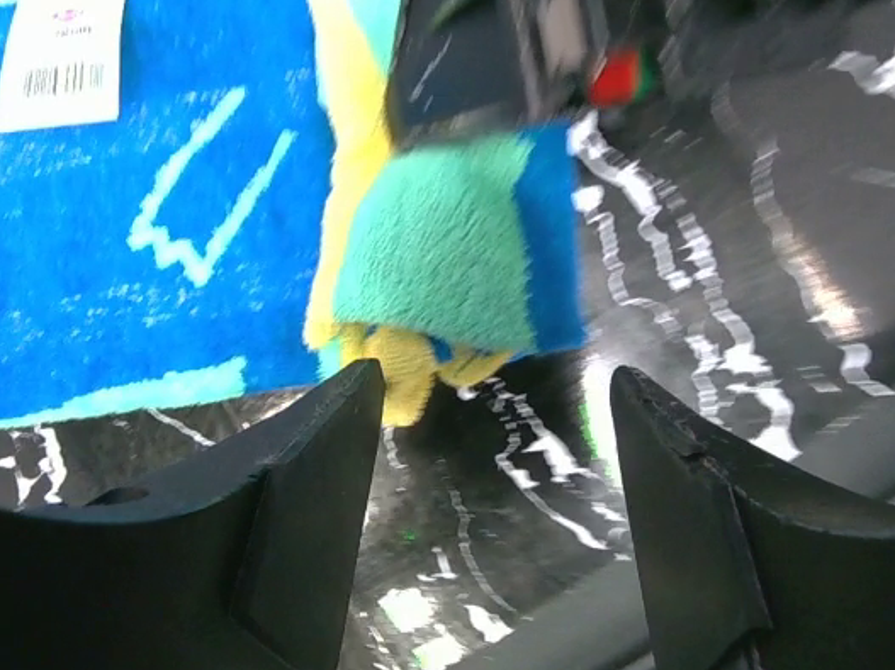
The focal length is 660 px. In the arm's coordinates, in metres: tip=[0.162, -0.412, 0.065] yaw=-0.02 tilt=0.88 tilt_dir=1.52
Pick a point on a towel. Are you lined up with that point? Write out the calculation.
Towel: pixel (447, 277)
Going straight down, the gripper lands at: (493, 375)
Gap right in the image ≈ -0.011 m
Gap up in the image ≈ 0.025 m
Image right, in the arm's axes = (cos(yaw), sin(yaw)) = (cos(-0.02), sin(-0.02)) = (1.000, -0.020)
Image up, in the arm's axes = (-sin(yaw), cos(yaw)) = (0.020, 1.000)
Move = gap right × image right + gap up × image up = -0.011 × (1.000, -0.020) + 0.025 × (0.020, 1.000) = (-0.010, 0.025) m
New position = tip + move = (0.162, -0.412) + (-0.010, 0.025) = (0.152, -0.387) m
Length of the move = √((-0.010)² + 0.025²) = 0.027 m
Lined up (within 0.02 m)? 0.027 ≥ 0.02, so no
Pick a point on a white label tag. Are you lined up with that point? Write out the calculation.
White label tag: pixel (63, 50)
Going straight down, the gripper lands at: (493, 375)
Gap right in the image ≈ -0.126 m
Gap up in the image ≈ 0.092 m
Image right, in the arm's axes = (cos(yaw), sin(yaw)) = (cos(-0.02), sin(-0.02)) = (1.000, -0.020)
Image up, in the arm's axes = (-sin(yaw), cos(yaw)) = (0.020, 1.000)
Move = gap right × image right + gap up × image up = -0.126 × (1.000, -0.020) + 0.092 × (0.020, 1.000) = (-0.124, 0.095) m
New position = tip + move = (0.162, -0.412) + (-0.124, 0.095) = (0.038, -0.317) m
Length of the move = √((-0.124)² + 0.095²) = 0.156 m
Lined up (within 0.02 m)? 0.156 ≥ 0.02, so no
